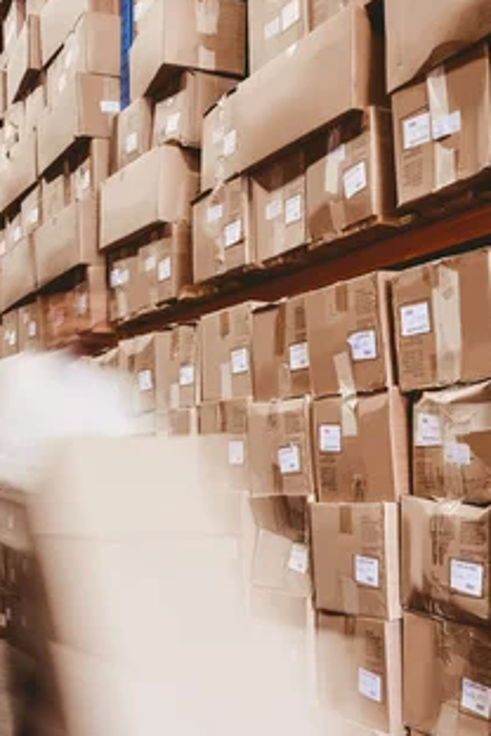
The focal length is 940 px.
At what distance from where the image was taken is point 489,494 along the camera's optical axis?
91.3 inches

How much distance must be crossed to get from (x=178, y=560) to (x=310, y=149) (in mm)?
1332

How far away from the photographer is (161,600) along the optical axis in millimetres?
2335

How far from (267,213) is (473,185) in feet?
2.99

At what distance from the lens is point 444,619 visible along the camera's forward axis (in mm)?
2409

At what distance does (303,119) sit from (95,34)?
73.9 inches

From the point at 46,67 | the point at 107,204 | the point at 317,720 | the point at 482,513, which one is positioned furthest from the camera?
the point at 46,67

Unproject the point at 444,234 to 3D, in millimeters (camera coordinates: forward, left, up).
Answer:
(2627, -547, 360)

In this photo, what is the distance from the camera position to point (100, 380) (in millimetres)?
4385

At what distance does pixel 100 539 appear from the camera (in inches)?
88.1

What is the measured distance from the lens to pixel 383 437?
102 inches

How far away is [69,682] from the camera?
245cm

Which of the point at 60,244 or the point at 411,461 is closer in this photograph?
the point at 411,461

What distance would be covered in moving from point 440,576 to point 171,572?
70cm

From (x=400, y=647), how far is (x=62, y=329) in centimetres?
267

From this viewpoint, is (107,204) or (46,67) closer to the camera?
(107,204)

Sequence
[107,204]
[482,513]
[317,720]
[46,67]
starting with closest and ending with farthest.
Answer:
1. [482,513]
2. [317,720]
3. [107,204]
4. [46,67]

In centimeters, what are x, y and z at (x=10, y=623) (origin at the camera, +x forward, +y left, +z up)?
(287, 73, -80)

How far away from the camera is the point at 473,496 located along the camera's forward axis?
2.36m

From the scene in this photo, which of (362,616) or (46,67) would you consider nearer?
(362,616)

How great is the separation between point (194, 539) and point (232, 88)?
1.88 metres

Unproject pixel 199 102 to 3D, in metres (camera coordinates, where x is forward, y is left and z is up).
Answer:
(3.73, 0.17, 1.00)

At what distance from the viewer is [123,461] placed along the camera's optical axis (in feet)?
8.16
